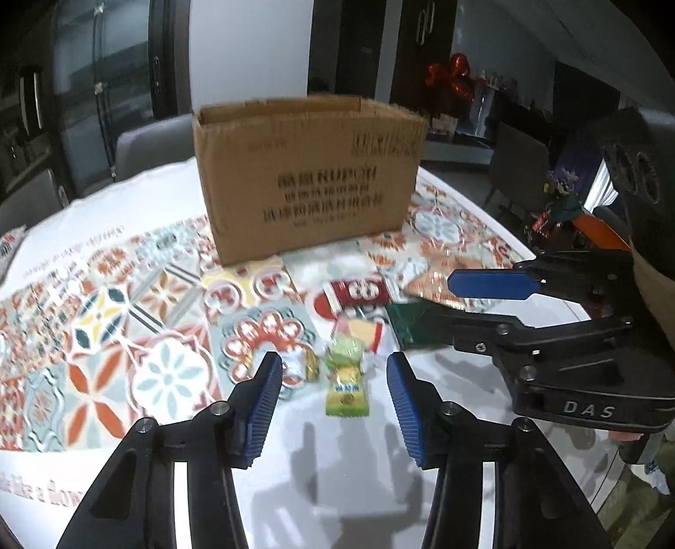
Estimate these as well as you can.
Prompt: The desk @ (337,486) is how far from the camera? Tell me briefly.
Response: That's 13.8 cm.

Prompt: Find the distance between the point at (275,454) and the camera. Tell me briefly.
Response: The camera is 15.0 cm from the point at (275,454).

Prompt: What's the straight distance from the desk @ (337,486) over to the green-yellow candy packet @ (346,382)? Tell me briefly.
Response: ~7.8 cm

